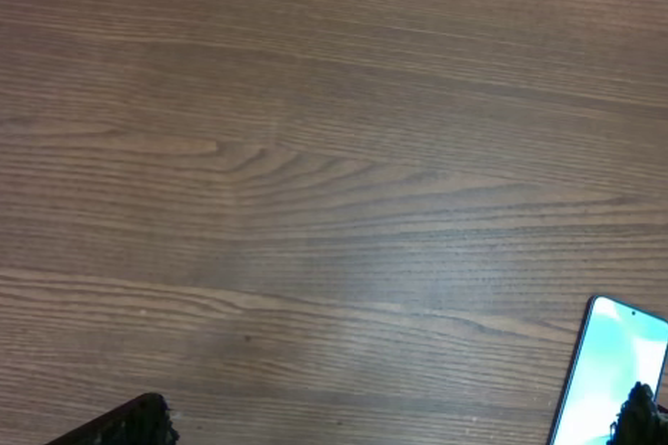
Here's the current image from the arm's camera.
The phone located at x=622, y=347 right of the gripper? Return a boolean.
true
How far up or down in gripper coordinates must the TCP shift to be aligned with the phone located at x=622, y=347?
0.172 m down.
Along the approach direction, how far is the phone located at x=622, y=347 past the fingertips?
Approximately 0.251 m.
